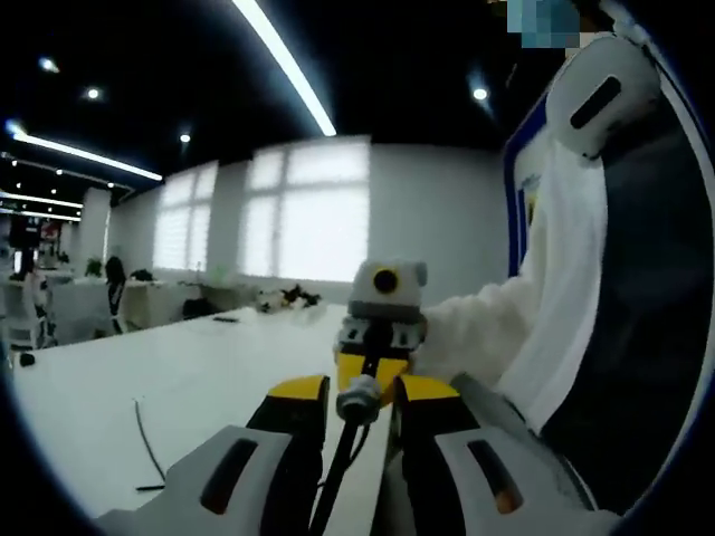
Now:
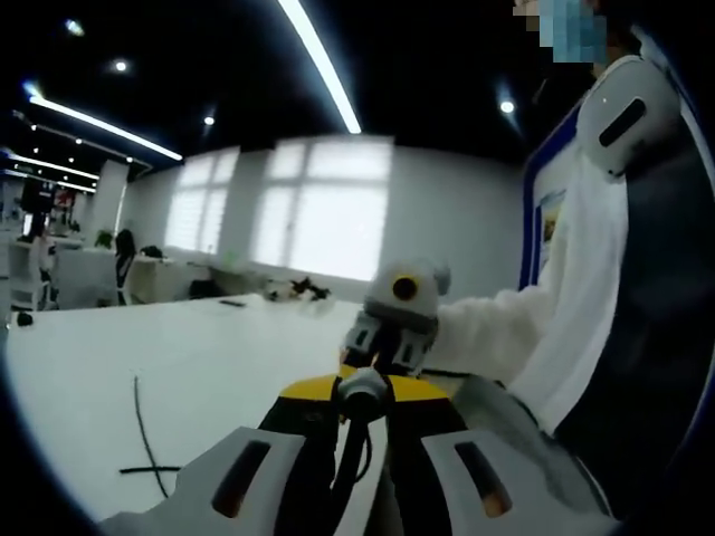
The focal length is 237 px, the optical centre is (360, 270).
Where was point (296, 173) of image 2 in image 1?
[277, 181]
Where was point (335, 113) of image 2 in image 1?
[309, 117]
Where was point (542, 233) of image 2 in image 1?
[526, 217]
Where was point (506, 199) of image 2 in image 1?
[486, 187]
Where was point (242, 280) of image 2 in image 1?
[234, 295]
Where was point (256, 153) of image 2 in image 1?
[235, 165]
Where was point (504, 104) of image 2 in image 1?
[477, 91]
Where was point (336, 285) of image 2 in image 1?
[327, 289]
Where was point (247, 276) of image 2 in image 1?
[238, 290]
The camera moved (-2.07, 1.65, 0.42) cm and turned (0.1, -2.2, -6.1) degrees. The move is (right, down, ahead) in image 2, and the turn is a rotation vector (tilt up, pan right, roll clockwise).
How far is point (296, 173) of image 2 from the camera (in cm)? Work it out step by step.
In image 1: (277, 181)
Lens distortion: too large to triangulate
Estimated depth ≈ 252.8 cm
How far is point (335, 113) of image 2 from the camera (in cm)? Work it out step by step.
In image 1: (309, 117)
Lens distortion: too large to triangulate
Estimated depth ≈ 234.2 cm
